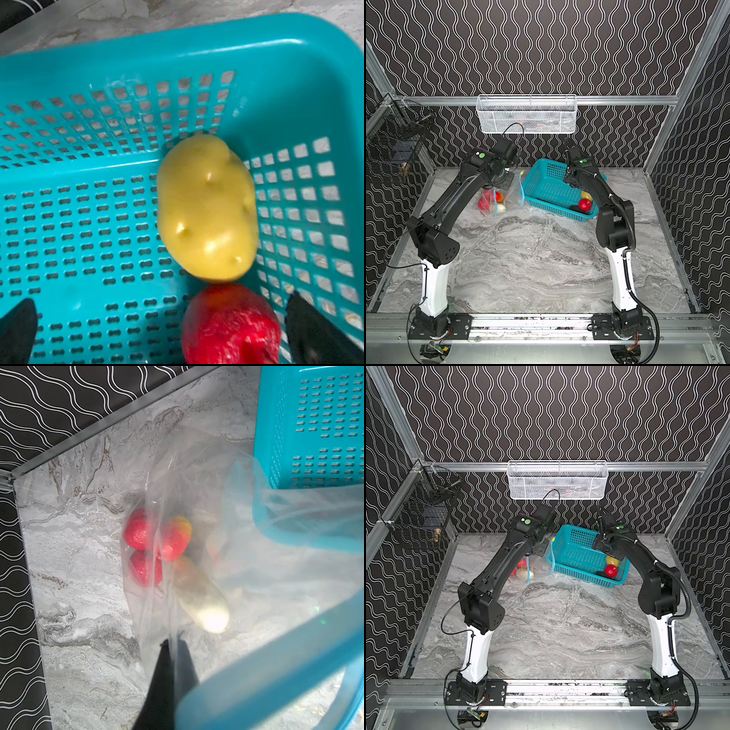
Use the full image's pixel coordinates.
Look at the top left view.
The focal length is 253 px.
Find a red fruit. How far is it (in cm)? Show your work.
Pixel: (230, 339)
Edges: (181, 339), (280, 345)
Size in the image = √((280 − 181)² + (345 − 339)²) = 99 px
True size ≈ 5.9 cm
Distance from the camera = focal length × true size ÷ size in the image = 253 × 5.9 ÷ 99 = 15.1 cm
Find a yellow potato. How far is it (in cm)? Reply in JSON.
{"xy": [204, 207], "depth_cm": 14.9}
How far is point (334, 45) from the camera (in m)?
0.10
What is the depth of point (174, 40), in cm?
10.9
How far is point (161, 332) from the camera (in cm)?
19.5
